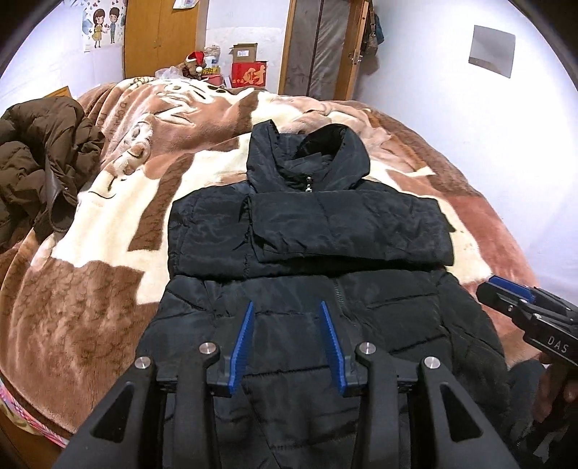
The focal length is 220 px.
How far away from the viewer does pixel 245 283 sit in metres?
0.274

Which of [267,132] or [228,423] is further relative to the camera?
[267,132]

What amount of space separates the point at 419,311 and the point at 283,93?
2922 mm

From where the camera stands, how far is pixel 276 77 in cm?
212.3

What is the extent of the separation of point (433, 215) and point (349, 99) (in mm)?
2092

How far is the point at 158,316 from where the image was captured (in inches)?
8.29

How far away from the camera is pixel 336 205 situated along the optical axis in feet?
1.112

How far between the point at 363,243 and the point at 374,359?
25.2 cm

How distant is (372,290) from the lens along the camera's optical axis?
0.949 feet

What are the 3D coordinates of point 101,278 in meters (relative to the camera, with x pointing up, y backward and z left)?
(-0.051, -0.274, 0.307)

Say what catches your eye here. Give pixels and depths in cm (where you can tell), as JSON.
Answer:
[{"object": "crumpled brown puffer coat", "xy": [40, 162]}, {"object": "black puffer jacket", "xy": [307, 231], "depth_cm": 29.9}, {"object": "wooden wardrobe", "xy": [159, 36]}]

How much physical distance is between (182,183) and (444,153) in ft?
5.598

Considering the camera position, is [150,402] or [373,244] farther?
[373,244]

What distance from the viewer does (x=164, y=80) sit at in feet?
1.760

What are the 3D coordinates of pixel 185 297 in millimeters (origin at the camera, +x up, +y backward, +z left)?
(-59, -243, 120)

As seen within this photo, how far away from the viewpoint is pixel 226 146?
54.4cm

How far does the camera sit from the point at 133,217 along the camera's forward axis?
1.233 feet

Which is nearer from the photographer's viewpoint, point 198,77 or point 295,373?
point 295,373
